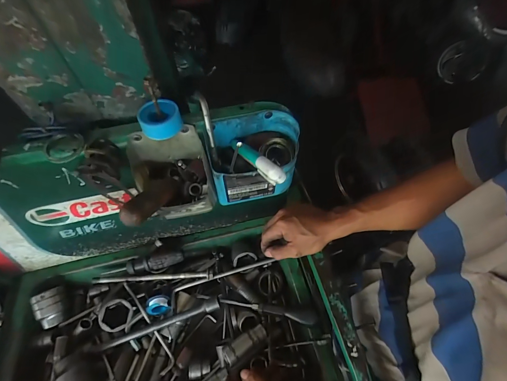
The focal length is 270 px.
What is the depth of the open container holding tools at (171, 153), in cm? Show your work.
Edge pixels: (183, 125), (205, 212)
True size across the view ≈ 11.1 cm
Size in pixels = √((205 - 183)² + (212 - 125)²) = 90 px
Depth = focal length · true size / size in pixels = 270 · 11.1 / 90 = 33.3 cm
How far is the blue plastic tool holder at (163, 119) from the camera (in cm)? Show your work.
Edge pixels: (137, 119), (182, 119)
True size across the view ≈ 5.0 cm
Size in pixels = 182 - 137 = 45 px
Depth = focal length · true size / size in pixels = 270 · 5.0 / 45 = 30.0 cm
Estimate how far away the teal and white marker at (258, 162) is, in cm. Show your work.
Edge pixels: (233, 140), (283, 182)
True size across the view ≈ 7.5 cm
Size in pixels = √((283 - 233)² + (182 - 140)²) = 65 px
Depth = focal length · true size / size in pixels = 270 · 7.5 / 65 = 31.2 cm
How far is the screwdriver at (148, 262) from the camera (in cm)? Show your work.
Edge pixels: (102, 274), (184, 256)
True size across the view ≈ 16.0 cm
Size in pixels = √((184 - 102)² + (274 - 256)²) = 84 px
Depth = focal length · true size / size in pixels = 270 · 16.0 / 84 = 51.4 cm
